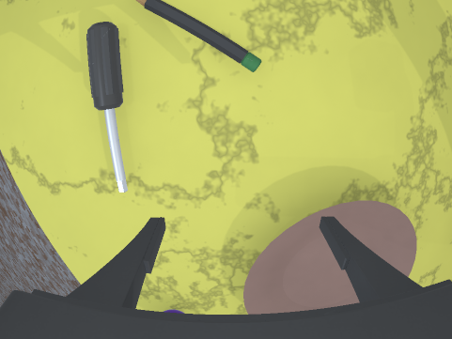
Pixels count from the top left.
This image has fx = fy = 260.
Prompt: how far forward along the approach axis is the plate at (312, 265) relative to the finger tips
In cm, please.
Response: Approx. 7.2 centimetres

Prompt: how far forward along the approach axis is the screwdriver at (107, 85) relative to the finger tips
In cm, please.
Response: Approx. 6.4 centimetres

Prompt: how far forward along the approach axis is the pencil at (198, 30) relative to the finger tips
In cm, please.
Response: Approx. 7.7 centimetres

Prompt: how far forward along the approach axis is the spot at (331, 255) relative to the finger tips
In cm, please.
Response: Approx. 7.3 centimetres

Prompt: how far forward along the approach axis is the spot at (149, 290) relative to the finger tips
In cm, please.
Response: Approx. 7.7 centimetres

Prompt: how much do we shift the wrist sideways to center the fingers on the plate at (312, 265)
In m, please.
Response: Right by 0.074 metres

